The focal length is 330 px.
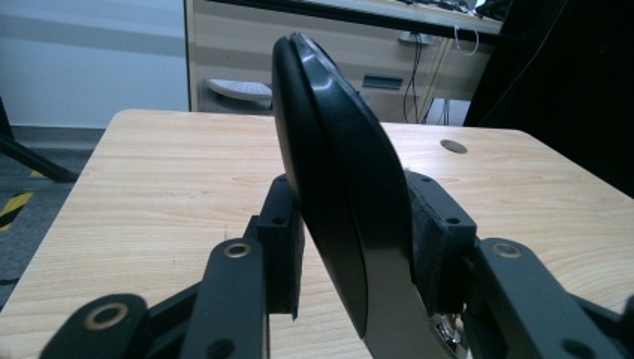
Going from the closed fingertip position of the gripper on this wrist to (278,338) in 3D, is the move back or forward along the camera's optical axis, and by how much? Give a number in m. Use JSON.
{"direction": "forward", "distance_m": 0.127}

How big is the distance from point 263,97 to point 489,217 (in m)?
1.749

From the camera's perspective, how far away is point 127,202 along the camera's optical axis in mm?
328

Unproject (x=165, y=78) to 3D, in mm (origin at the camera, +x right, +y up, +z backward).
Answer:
(-621, 410, -1315)

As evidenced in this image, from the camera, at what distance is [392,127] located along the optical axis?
606mm

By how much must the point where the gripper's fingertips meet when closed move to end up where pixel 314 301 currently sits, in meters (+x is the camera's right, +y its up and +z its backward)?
(-0.012, -0.095, -0.159)

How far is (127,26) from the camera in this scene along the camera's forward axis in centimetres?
117.6

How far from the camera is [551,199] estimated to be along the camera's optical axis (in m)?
0.484

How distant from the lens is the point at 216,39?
134.8 cm

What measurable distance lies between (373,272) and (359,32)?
62.79 inches

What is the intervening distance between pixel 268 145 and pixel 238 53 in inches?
43.53

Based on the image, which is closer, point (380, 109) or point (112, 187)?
point (112, 187)

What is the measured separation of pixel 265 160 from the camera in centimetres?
43.6

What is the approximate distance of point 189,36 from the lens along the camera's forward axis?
4.179 ft

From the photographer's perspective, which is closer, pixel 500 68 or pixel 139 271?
pixel 139 271

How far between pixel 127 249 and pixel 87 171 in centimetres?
13.5

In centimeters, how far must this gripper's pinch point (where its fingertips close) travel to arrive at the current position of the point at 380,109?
170.2

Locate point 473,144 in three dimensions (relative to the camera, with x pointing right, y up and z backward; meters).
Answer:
(0.292, 0.066, -0.608)

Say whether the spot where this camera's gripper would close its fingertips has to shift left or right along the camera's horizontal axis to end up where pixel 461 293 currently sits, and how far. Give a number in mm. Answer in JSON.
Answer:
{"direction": "right", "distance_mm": 25}

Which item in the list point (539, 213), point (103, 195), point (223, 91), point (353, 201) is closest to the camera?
point (353, 201)

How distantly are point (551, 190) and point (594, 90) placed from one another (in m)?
1.039

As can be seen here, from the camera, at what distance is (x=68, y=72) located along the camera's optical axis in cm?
120.9

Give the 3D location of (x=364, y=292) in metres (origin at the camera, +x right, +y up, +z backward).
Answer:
(0.012, -0.029, -0.082)

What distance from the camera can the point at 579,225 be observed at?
44.1 cm

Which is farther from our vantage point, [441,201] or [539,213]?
[539,213]

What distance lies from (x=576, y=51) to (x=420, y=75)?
2.042ft

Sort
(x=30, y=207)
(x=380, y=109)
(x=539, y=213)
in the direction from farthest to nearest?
(x=380, y=109), (x=30, y=207), (x=539, y=213)
